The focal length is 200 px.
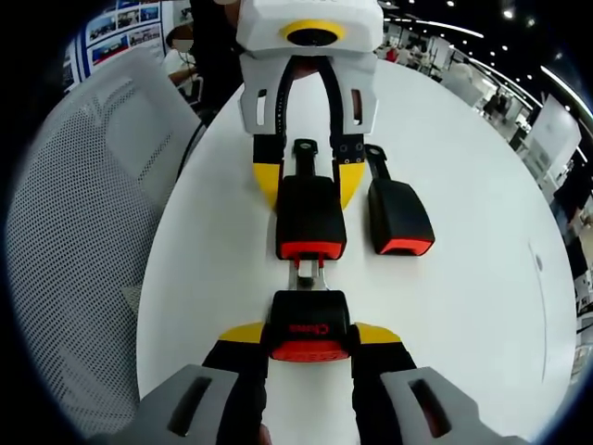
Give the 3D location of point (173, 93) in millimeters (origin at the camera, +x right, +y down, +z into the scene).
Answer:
(-188, -200, 189)

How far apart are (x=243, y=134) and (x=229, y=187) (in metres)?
0.104

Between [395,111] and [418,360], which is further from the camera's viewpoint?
[395,111]

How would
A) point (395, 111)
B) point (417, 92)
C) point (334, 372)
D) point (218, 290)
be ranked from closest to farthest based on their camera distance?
point (334, 372) < point (218, 290) < point (395, 111) < point (417, 92)

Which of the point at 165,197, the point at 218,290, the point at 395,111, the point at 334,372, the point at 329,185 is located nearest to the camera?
the point at 334,372

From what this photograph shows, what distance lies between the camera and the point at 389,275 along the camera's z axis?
155mm

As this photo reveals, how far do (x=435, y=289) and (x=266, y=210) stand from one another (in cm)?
17.8

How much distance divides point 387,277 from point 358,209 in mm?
73

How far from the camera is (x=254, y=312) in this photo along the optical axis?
135 millimetres

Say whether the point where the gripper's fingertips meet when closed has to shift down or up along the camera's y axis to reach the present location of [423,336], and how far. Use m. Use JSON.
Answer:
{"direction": "down", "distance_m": 0.030}

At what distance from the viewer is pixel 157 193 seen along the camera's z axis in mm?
192

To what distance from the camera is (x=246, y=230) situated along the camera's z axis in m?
0.171

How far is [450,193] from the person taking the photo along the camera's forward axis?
21.5 centimetres

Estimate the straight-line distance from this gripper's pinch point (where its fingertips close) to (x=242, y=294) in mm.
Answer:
54

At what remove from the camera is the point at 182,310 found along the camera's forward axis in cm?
13.0

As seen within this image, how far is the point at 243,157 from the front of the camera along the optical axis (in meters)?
0.221

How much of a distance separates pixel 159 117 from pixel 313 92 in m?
0.310

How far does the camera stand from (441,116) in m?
0.388

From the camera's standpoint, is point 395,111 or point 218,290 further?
point 395,111

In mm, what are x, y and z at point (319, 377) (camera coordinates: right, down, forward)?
(12, 107, 112)

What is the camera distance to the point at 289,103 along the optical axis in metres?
0.309

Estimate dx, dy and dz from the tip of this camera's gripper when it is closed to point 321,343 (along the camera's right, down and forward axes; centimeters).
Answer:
(0.8, 0.5, -2.5)

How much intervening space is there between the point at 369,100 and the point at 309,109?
8.31 inches

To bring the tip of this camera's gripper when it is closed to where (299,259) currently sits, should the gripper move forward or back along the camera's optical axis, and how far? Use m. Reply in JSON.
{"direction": "forward", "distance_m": 0.024}

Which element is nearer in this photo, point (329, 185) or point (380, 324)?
point (380, 324)

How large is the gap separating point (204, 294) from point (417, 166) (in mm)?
298

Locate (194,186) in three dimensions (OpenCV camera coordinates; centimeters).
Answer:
(-12.2, -4.8, 19.5)
